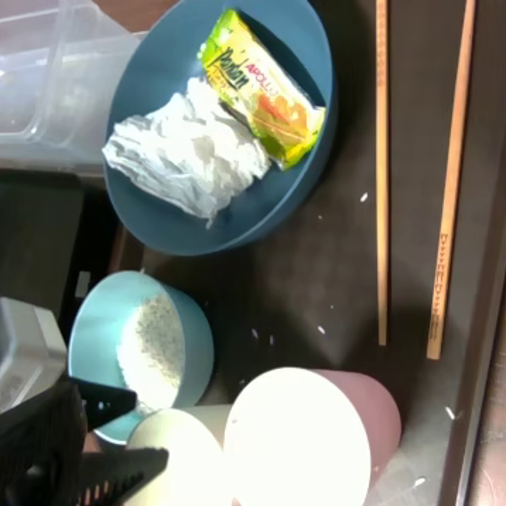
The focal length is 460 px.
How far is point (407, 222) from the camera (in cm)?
28.4
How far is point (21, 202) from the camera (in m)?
0.494
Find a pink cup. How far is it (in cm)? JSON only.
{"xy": [314, 419], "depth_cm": 21.1}
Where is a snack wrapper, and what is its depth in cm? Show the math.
Location: (265, 98)
Edge pixels: (233, 111), (281, 69)
Size in the image = √((281 − 233)² + (111 − 69)²) = 64 px
True size ≈ 4.6 cm
Depth = focal length × true size ÷ size in the image = 460 × 4.6 ÷ 64 = 33.1 cm
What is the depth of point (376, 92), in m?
0.305
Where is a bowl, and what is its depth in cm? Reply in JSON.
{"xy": [173, 232], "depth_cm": 34.5}
